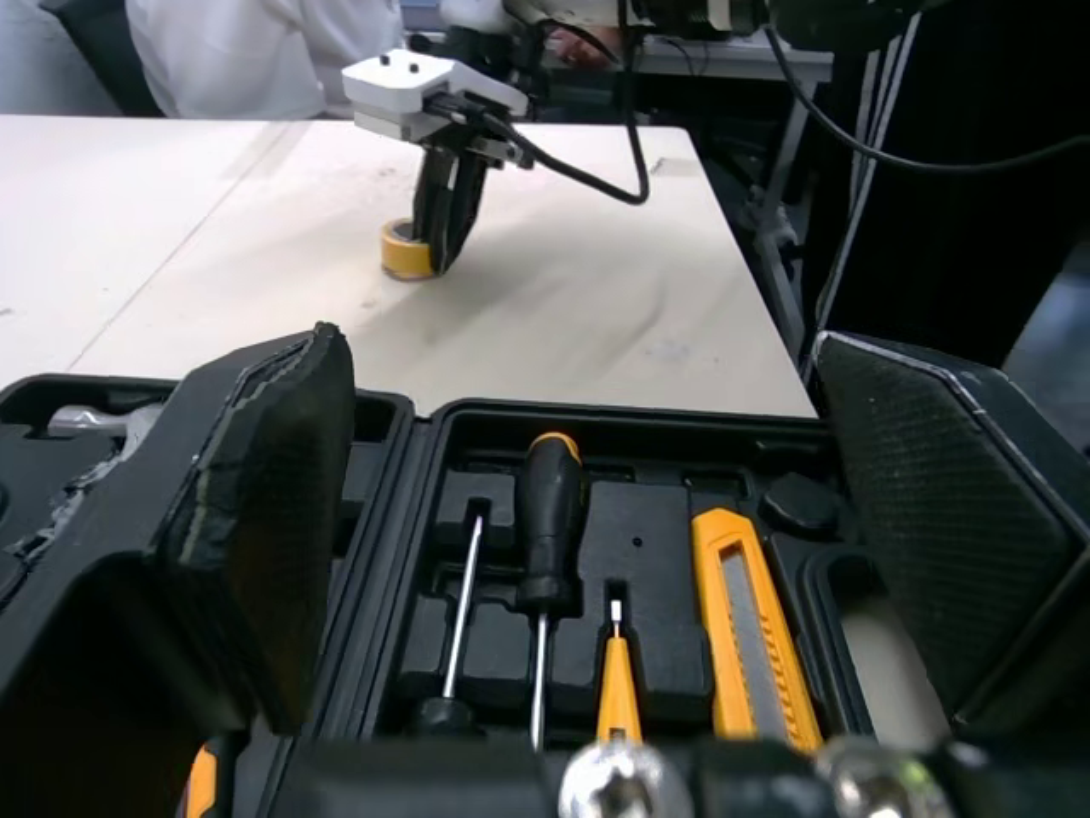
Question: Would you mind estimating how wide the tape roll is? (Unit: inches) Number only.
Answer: 1.3

